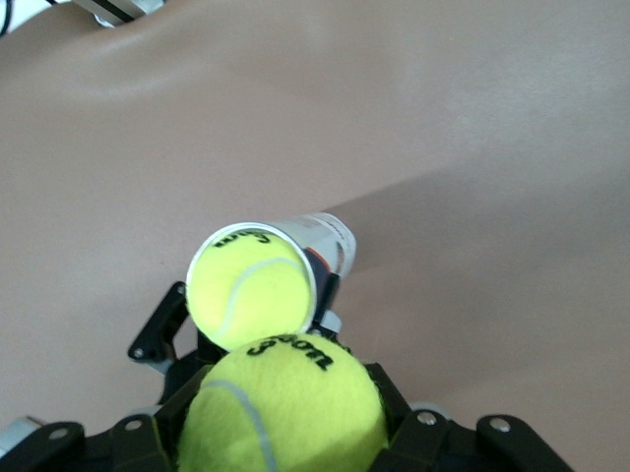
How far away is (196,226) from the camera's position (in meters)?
0.436

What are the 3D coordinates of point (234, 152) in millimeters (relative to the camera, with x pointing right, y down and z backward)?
(-91, -93, -417)

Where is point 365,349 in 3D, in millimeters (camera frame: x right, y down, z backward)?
(53, 124, -421)

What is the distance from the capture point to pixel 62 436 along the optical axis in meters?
0.101

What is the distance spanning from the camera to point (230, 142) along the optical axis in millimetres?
416

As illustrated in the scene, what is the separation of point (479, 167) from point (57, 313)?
0.534m

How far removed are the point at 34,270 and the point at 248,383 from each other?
50.4 cm

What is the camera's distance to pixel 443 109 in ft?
1.232

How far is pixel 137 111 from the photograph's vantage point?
1.408 ft

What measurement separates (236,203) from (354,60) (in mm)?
194

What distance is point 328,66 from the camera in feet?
1.275

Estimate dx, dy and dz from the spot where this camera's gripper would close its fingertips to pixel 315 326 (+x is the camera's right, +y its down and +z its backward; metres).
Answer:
(0.010, -0.010, -0.047)

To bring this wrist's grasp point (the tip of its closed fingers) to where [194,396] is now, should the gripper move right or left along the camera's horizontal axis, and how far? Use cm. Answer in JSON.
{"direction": "left", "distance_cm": 3.0}

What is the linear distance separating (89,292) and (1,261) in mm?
131

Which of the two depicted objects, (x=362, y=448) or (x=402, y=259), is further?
(x=402, y=259)

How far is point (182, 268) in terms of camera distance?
44.6 centimetres

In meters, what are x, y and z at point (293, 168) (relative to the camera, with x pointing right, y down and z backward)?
(-0.025, -0.074, -0.408)

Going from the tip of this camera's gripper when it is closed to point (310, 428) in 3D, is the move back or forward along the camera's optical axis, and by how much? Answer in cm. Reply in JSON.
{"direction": "back", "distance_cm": 6.2}

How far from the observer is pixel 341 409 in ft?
0.352

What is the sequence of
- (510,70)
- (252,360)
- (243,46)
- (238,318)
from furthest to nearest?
(243,46) > (510,70) > (238,318) > (252,360)

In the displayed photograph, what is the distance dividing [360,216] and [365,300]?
9.1 cm

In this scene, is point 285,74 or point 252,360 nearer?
point 252,360

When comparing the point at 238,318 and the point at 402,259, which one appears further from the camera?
the point at 402,259

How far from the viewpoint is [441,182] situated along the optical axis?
38.5 centimetres

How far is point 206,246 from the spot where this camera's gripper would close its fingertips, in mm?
75

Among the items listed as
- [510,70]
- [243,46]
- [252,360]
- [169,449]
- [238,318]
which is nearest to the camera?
[169,449]

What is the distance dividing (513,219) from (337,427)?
0.340 meters
